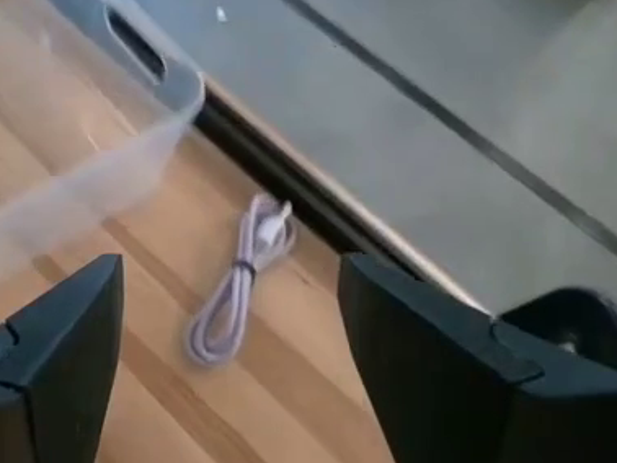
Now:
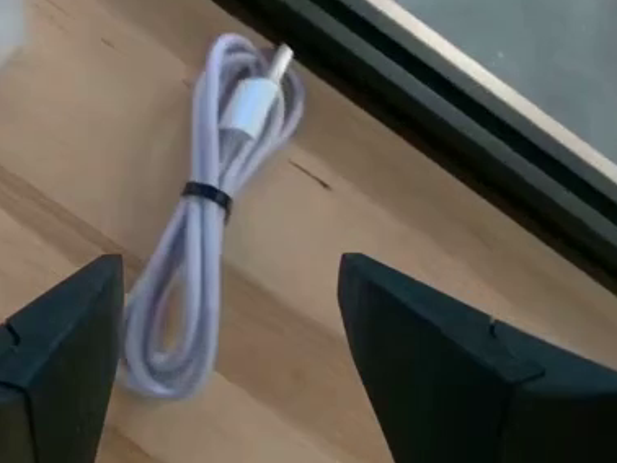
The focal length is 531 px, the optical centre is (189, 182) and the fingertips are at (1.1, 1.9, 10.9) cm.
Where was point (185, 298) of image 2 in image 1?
[227, 320]
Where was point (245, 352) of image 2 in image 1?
[257, 357]
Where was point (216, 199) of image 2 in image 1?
[248, 269]
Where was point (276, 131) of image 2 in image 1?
[281, 244]
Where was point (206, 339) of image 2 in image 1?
[237, 333]
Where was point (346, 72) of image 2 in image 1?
[318, 223]
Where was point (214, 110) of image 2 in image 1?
[251, 226]
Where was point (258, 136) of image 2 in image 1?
[272, 244]
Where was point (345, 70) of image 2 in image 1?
[317, 222]
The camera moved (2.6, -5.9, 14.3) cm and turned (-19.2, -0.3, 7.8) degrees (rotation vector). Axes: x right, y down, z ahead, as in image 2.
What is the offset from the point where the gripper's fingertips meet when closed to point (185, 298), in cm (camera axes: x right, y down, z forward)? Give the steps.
Same point in image 1: (227, 320)
Lens distortion: small
With the camera's turn undone = (227, 320) rotated by (19.2, 0.3, -7.8) degrees = (235, 133)
Parallax in y = 133 - 298 = -165 px
Pixels from centre = 133 - 182 = -49 px
Depth = (focal length * move down - pixels from centre * move ahead) / parallax = (531 * (-5.9) - (-49) * 14.3) / (-165) = (-3132.9 - (-700.7)) / (-165) = -2432.2 / (-165) = 14.7 cm
Right of the camera = (x - centre x) * depth / focal length = (185 - 189) * 14.7 / 531 = -0.1 cm
Down from the camera = (y - centre y) * depth / focal length = (298 - 182) * 14.7 / 531 = 3.2 cm
From the fingertips = (right, down, depth) - fingertips = (-0.1, 3.2, 14.7) - (1.1, 1.9, 10.9) = (-1.2, 1.3, 3.8) cm
Between the fingers? no
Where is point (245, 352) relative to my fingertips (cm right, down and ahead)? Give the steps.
Same point in image 1: (257, 357)
Lens distortion: small
With the camera's turn undone = (257, 357) rotated by (19.2, 0.3, -7.8) degrees = (267, 163)
Parallax in y = 163 - 352 = -189 px
Pixels from centre = 163 - 182 = -19 px
Depth = (focal length * move down - pixels from centre * move ahead) / parallax = (531 * (-5.9) - (-19) * 14.3) / (-189) = (-3132.9 - (-271.7)) / (-189) = -2861.2 / (-189) = 15.1 cm
Right of the camera = (x - centre x) * depth / focal length = (245 - 189) * 15.1 / 531 = 1.6 cm
Down from the camera = (y - centre y) * depth / focal length = (352 - 182) * 15.1 / 531 = 4.8 cm
From the fingertips = (right, down, depth) - fingertips = (1.6, 4.8, 15.1) - (1.1, 1.9, 10.9) = (0.5, 2.9, 4.2) cm
Between the fingers? no
